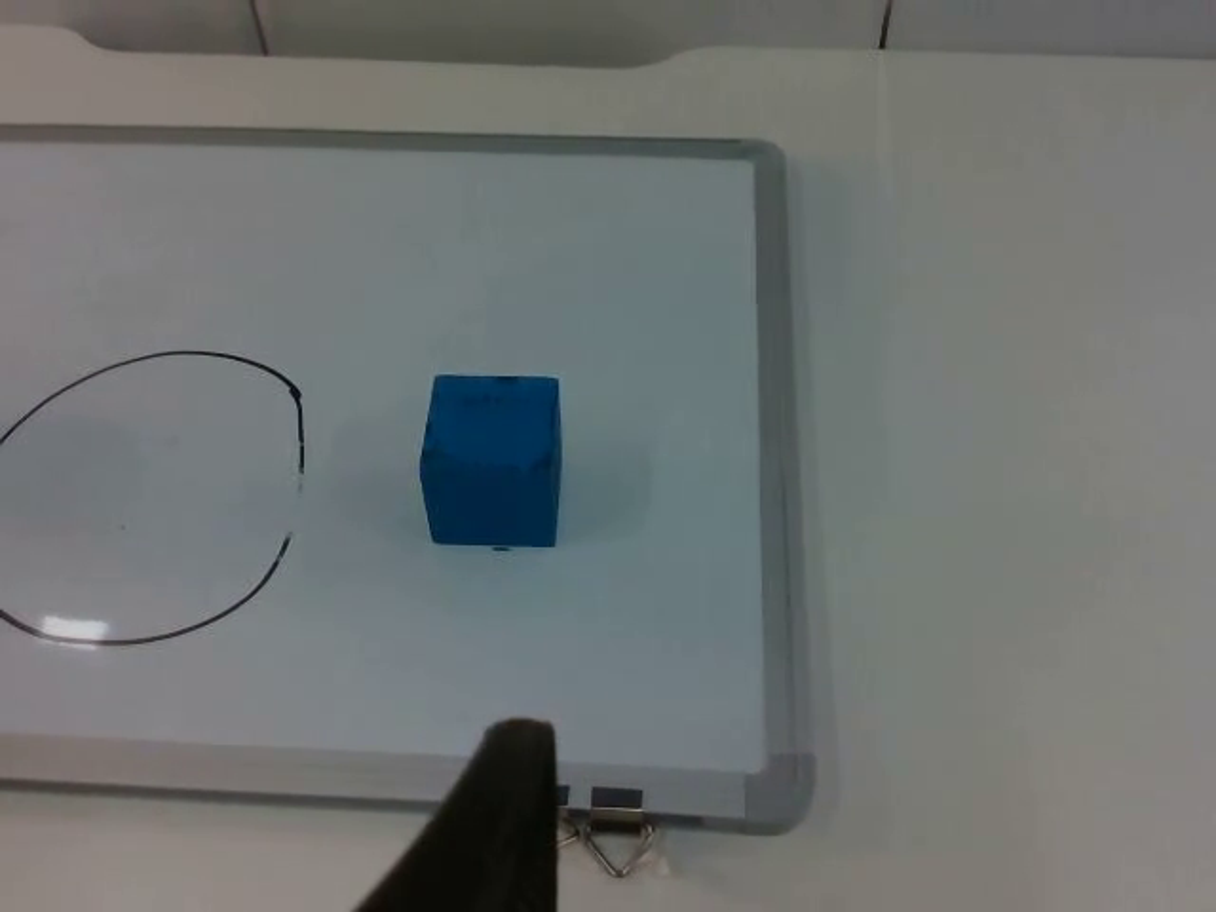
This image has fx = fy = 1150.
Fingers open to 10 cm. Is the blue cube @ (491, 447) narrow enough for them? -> Yes.
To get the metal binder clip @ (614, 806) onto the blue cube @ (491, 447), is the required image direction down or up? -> Up.
